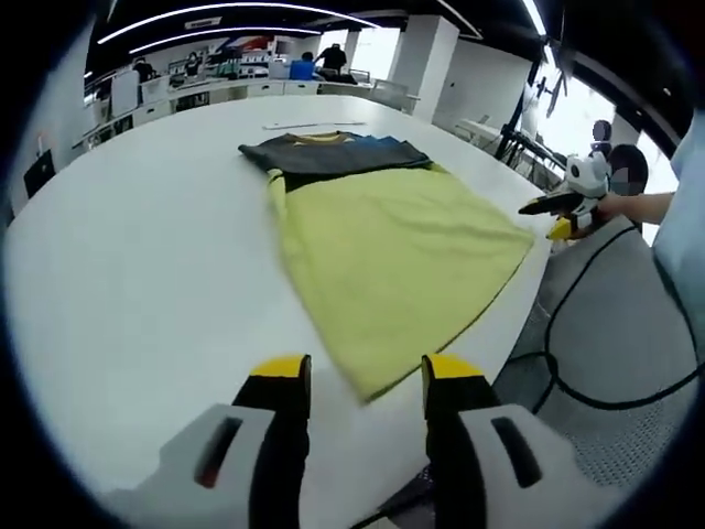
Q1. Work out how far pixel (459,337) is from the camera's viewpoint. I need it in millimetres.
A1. Looks like 168 mm.

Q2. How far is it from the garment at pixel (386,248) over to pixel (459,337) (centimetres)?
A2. The distance is about 10.6 cm.

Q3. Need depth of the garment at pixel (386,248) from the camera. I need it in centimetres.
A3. I'd estimate 22.0 cm.

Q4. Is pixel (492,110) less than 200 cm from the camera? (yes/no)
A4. No.

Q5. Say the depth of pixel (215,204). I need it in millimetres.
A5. Around 222 mm.

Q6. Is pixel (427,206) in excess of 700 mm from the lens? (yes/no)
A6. No.

